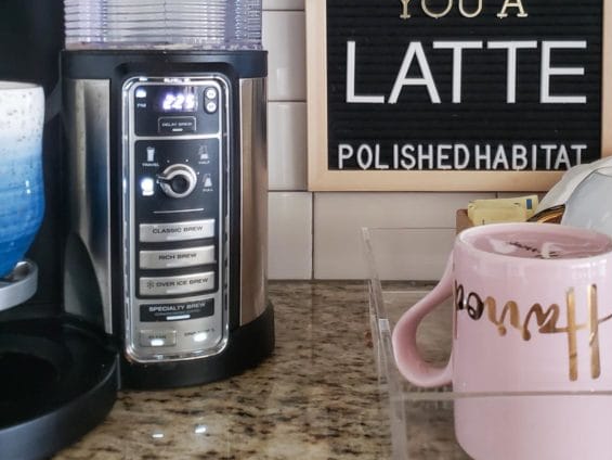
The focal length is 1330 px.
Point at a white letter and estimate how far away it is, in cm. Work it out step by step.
Location: (559, 71)
Edges: (557, 103), (561, 40)
Apparent size = √((561 - 557)² + (103 - 40)²) = 63 px
Physical size ≈ 4.8 cm
Depth = focal length · physical size / apparent size = 1330 · 4.8 / 63 = 101.3 cm
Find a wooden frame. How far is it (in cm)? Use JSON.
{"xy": [320, 20], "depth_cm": 101.5}
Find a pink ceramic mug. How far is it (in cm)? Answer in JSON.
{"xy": [533, 349], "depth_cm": 67.7}
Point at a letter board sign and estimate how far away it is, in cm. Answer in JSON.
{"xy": [463, 28], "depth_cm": 101.7}
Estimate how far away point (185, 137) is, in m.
0.801
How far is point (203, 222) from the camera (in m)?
0.809
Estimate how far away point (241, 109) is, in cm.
82.3
